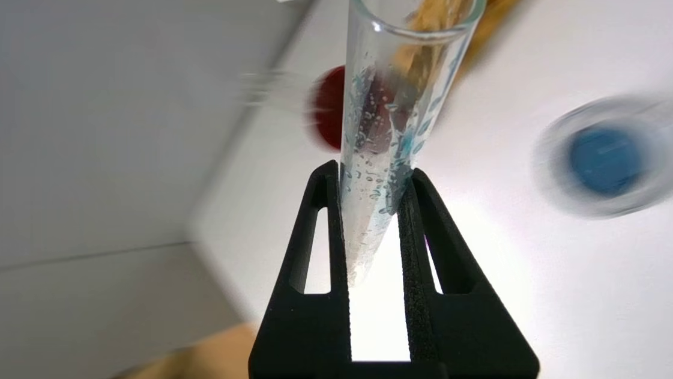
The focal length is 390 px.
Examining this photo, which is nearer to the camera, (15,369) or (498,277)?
(498,277)

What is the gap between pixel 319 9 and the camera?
48.8cm

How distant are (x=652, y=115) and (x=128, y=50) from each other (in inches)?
18.85

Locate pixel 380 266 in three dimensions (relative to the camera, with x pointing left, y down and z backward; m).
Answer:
(-0.051, 0.089, -0.449)

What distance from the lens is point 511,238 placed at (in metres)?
0.372

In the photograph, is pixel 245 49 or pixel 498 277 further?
pixel 245 49

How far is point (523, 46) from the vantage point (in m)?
0.363

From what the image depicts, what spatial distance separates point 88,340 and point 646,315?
0.682 metres

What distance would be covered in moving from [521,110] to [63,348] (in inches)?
26.02

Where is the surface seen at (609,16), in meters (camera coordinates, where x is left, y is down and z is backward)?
(-0.233, -0.147, -0.328)

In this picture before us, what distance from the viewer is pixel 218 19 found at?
0.427 meters

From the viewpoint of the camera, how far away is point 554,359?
35.2 cm

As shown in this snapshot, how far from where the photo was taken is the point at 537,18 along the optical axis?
357 millimetres

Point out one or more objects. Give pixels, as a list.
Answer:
- tube (394,125)

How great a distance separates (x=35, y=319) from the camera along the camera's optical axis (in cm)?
53.5

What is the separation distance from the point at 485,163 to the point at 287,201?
25.5cm

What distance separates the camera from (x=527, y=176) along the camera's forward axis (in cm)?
36.3

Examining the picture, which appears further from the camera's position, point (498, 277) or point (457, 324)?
point (498, 277)
